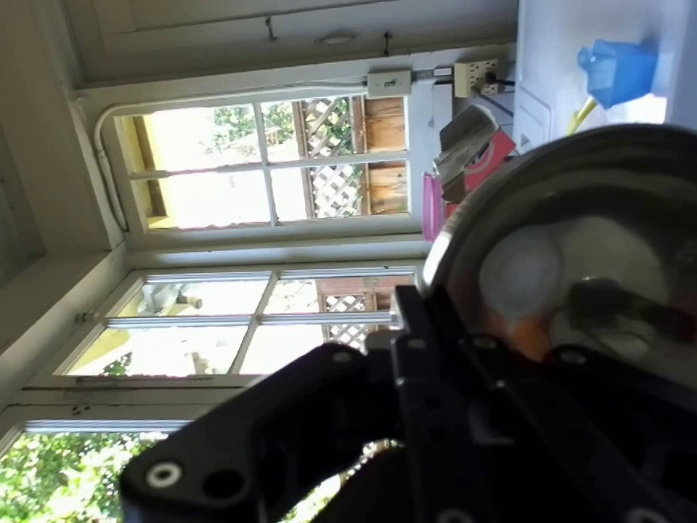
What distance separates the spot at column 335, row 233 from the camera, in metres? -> 1.622 m
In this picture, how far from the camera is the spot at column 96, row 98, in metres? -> 1.438 m
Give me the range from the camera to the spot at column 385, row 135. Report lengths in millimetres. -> 2735 mm
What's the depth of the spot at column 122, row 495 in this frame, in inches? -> 3.0 in
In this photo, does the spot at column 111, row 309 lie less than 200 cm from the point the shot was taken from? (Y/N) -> Y
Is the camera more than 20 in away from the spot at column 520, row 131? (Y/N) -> Y
